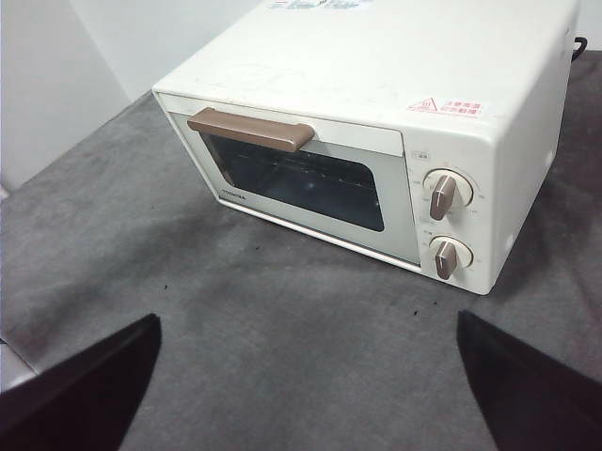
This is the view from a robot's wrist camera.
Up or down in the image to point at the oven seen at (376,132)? Up
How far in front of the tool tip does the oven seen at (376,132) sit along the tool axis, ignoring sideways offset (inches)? About 8.3 in
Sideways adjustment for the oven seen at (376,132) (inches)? 1.9 in to the right
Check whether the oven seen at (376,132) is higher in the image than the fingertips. Yes
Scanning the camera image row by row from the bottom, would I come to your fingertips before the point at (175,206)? Yes
